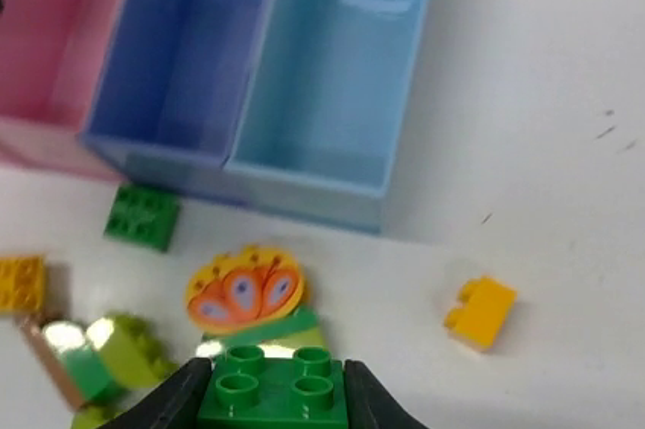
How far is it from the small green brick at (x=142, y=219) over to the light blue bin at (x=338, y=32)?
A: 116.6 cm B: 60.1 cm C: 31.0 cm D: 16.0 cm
D
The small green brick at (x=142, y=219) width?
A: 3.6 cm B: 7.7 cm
A
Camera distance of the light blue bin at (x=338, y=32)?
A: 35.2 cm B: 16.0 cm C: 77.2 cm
A
